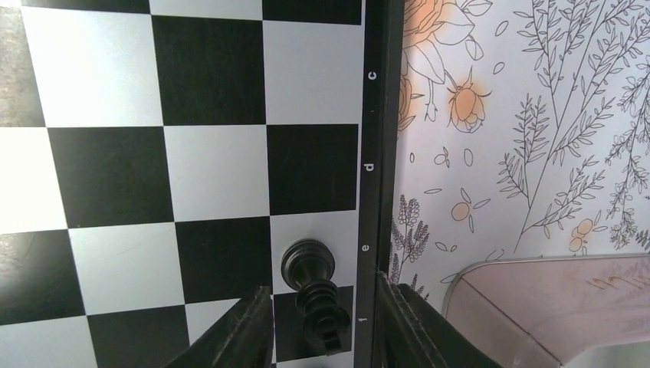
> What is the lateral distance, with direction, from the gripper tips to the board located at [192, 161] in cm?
4.6 centimeters to the left
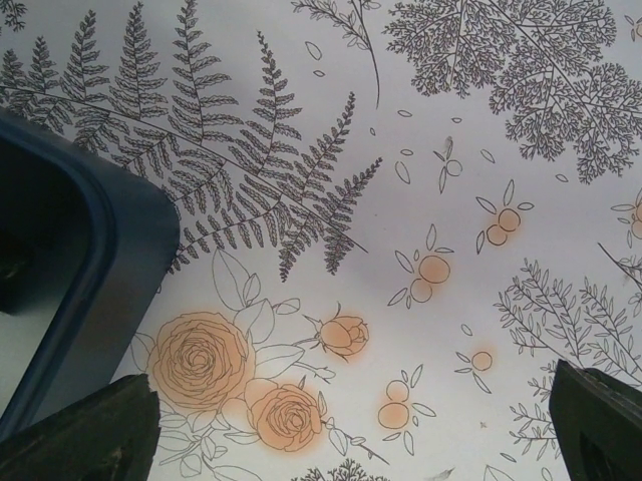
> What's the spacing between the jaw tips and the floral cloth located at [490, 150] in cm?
12.0 centimeters
